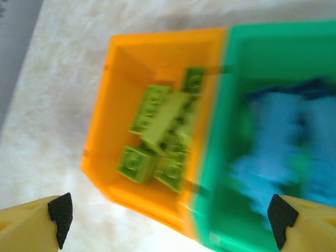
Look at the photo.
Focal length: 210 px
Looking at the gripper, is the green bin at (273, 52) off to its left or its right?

right

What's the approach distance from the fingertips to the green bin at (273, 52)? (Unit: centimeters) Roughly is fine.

10 cm

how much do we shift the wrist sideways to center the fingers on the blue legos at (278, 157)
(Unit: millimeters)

right by 75 mm

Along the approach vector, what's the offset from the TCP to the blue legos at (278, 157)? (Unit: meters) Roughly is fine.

0.05 m

